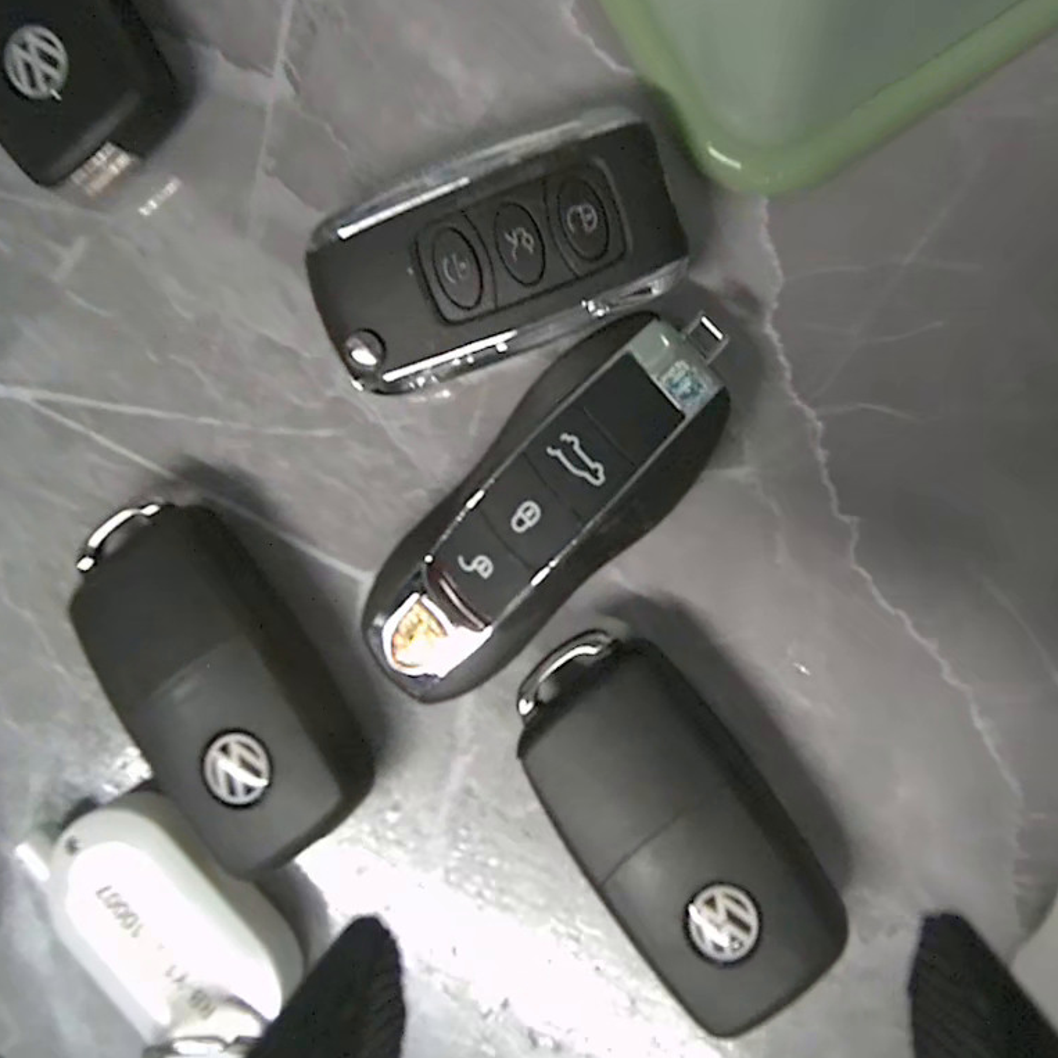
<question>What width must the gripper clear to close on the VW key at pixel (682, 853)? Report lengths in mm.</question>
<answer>Roughly 35mm.</answer>
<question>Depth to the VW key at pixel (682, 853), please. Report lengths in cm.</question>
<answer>Roughly 16.2cm.</answer>
